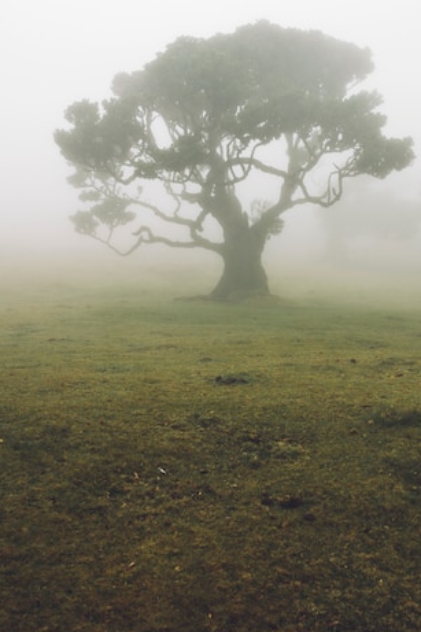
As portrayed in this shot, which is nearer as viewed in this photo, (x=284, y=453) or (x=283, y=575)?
(x=283, y=575)

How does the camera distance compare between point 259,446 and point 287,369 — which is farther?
point 287,369

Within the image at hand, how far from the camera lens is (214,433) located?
5959mm

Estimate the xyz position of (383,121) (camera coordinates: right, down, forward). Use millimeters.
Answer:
(7018, -7918, 19281)

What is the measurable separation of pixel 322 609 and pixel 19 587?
6.91ft

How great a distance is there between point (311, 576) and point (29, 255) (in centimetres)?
5542

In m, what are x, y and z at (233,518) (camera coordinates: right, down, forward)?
(0.21, 1.74, 4.38)

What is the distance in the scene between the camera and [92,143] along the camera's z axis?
66.8 ft

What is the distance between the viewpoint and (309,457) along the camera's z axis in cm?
535

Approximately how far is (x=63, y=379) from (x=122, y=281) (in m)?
27.1

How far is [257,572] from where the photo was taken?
3.76 m

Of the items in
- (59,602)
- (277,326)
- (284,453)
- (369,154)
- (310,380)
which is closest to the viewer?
(59,602)

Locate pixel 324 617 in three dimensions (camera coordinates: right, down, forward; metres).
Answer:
(0.76, 1.99, 3.38)

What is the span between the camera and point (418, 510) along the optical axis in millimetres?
4386

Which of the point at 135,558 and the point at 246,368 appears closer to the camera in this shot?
the point at 135,558

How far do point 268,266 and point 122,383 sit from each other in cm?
4590

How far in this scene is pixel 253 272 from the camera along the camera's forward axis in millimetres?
22776

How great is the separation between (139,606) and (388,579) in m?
1.77

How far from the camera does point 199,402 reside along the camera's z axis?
22.9 feet

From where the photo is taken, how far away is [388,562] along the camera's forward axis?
379 cm

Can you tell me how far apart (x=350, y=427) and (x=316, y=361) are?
372 cm

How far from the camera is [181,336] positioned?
1313 centimetres

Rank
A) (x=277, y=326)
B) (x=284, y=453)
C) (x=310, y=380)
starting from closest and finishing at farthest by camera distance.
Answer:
(x=284, y=453) → (x=310, y=380) → (x=277, y=326)
